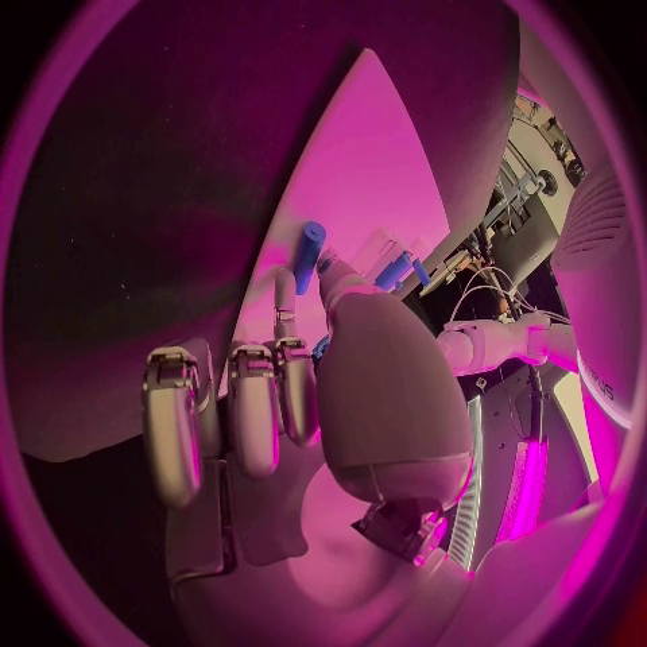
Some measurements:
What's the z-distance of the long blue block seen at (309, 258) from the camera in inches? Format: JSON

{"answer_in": 4.7}

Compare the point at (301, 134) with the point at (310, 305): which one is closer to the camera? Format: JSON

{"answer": "point at (301, 134)"}

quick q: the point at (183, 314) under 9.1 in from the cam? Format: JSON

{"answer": true}

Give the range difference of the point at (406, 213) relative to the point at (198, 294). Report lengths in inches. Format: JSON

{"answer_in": 2.2}

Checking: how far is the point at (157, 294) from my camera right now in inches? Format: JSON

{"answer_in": 3.2}

